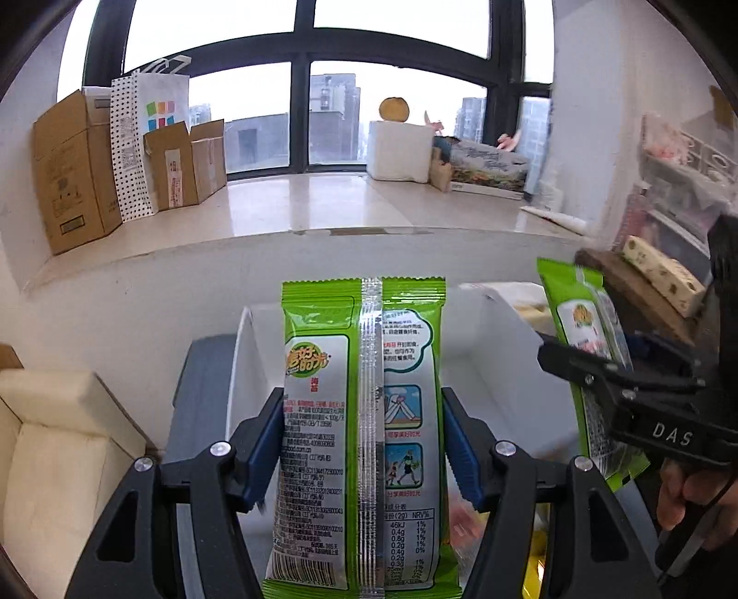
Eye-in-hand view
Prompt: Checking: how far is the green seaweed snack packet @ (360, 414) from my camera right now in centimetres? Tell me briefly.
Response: Somewhere near 9.6 cm.

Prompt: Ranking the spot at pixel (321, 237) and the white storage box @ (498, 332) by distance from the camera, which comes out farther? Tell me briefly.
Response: My answer is the spot at pixel (321, 237).

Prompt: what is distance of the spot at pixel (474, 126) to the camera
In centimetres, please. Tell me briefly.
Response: The camera is 84.3 cm from the spot at pixel (474, 126).

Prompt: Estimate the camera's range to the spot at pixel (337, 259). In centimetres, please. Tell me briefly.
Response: Approximately 44.4 cm.

